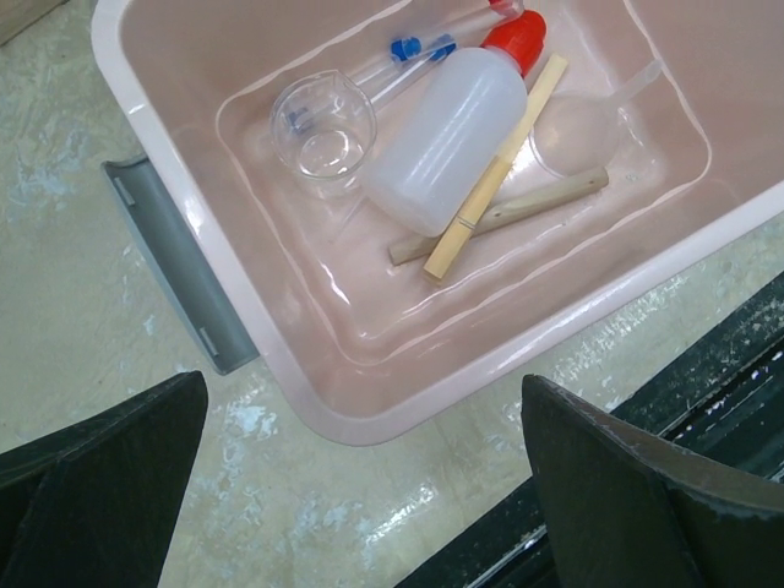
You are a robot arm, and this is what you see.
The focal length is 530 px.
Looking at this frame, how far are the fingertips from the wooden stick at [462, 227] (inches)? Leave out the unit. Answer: 7.6
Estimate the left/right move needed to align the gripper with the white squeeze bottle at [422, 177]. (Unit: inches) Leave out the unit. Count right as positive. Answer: 1.0
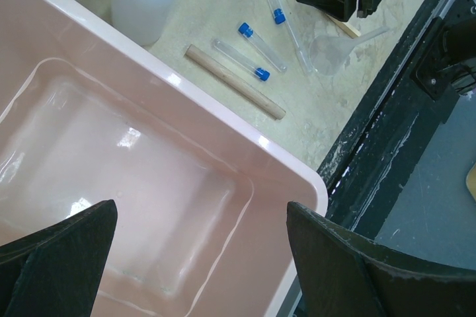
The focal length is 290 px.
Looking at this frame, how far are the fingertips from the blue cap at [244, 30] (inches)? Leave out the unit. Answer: 11.5
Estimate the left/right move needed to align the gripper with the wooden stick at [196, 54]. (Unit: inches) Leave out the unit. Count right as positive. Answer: -0.6
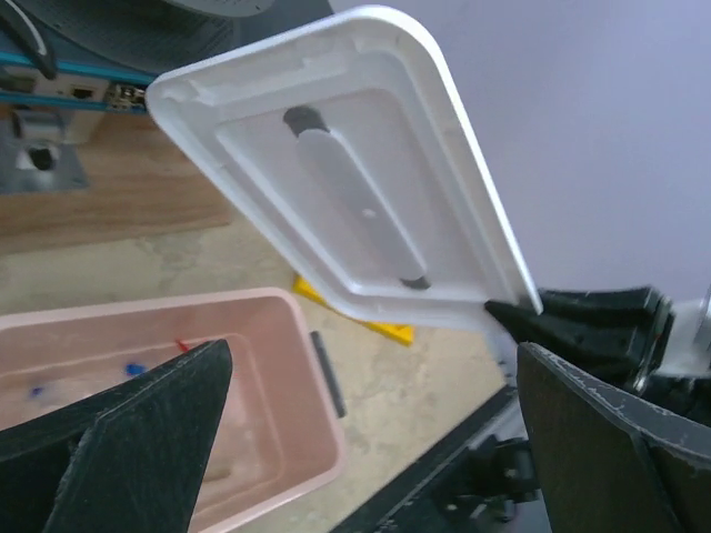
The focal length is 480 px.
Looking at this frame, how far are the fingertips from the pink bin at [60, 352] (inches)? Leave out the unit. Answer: 16.5
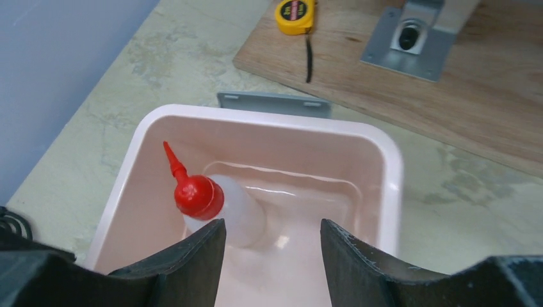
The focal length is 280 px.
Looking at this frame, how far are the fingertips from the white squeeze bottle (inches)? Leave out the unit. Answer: 3.2
